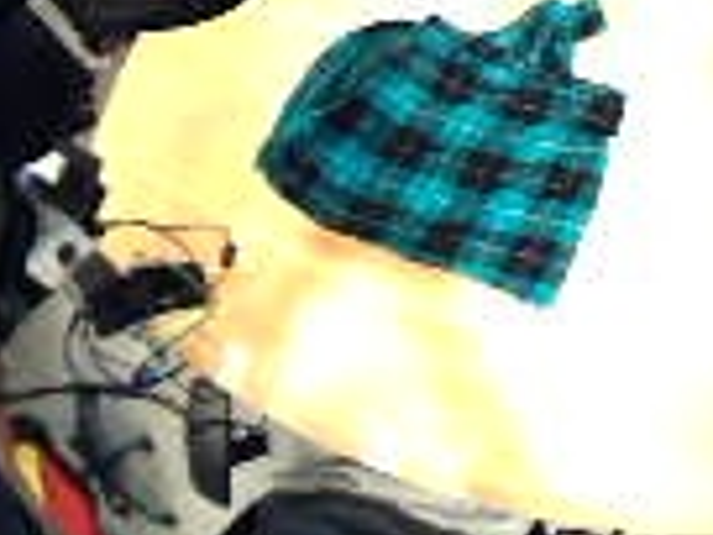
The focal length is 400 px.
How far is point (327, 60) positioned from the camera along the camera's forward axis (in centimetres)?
44.0

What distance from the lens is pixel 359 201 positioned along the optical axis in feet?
1.496

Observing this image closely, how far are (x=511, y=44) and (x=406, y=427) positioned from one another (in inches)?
17.79

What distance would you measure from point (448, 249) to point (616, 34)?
0.339 metres

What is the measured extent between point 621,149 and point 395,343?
0.336 meters

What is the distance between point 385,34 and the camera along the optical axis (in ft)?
1.395

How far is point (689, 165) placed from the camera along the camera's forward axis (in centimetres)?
34.6

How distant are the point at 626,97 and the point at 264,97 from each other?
450mm

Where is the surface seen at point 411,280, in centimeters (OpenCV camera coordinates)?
(5.9, 1.5, 45.2)

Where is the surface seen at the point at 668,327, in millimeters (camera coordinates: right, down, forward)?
(326, 89, 365)

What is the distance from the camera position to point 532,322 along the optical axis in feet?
1.356

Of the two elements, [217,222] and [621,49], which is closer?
[621,49]

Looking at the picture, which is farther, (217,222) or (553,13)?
(217,222)

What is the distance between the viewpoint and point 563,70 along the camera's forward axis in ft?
1.212

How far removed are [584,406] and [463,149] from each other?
0.314 metres

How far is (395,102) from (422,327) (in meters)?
0.253

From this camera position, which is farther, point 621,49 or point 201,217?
point 201,217

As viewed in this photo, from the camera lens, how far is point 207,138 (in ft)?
1.724

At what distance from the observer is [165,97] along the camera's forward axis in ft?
1.826

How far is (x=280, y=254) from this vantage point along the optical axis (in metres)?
0.505

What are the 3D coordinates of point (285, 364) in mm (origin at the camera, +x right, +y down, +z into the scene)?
(-85, 115, 504)
